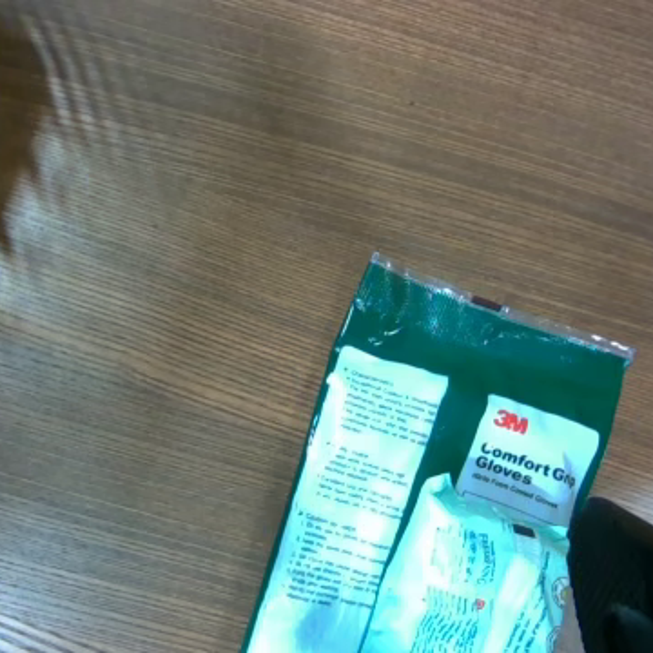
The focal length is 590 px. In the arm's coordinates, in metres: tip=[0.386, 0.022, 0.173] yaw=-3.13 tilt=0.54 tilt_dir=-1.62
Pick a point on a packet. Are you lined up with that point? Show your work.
Packet: pixel (467, 407)
Going straight down, the gripper lands at: (247, 432)
Gap right in the picture ≈ 0.101 m
Gap up in the picture ≈ 0.013 m
Picture right, in the arm's axes = (cos(yaw), sin(yaw)) = (cos(-3.13), sin(-3.13)) = (-1.000, -0.012)
Picture up, in the arm's axes = (-sin(yaw), cos(yaw)) = (0.012, -1.000)
Move = gap right · picture right + gap up · picture up = 0.101 · (-1.000, -0.012) + 0.013 · (0.012, -1.000) = (-0.101, -0.014) m
New position = tip + move = (0.386, 0.022) + (-0.101, -0.014) = (0.285, 0.008) m
Length of the move = √((-0.101)² + (-0.014)²) = 0.102 m
Lined up (within 0.02 m)? 0.102 ≥ 0.02, so no
